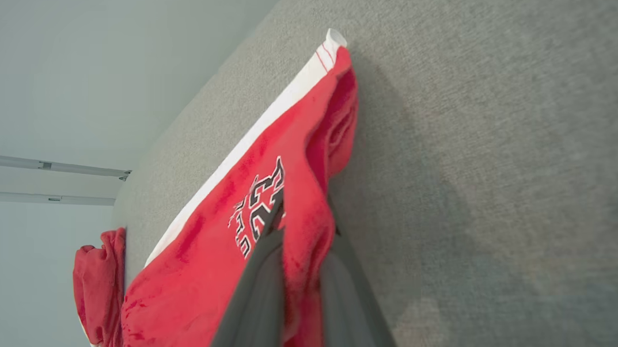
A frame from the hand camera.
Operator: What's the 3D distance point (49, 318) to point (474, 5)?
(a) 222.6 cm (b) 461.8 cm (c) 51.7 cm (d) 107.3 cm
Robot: d
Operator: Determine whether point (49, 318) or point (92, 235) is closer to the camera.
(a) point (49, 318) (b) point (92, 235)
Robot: a
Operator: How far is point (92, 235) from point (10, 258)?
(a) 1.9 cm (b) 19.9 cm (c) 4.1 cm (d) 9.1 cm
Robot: b
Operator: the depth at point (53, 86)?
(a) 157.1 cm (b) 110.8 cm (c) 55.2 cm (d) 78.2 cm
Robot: c
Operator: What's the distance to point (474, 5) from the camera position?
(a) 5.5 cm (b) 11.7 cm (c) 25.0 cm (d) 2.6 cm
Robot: b
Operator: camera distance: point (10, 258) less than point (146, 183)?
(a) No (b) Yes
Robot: a
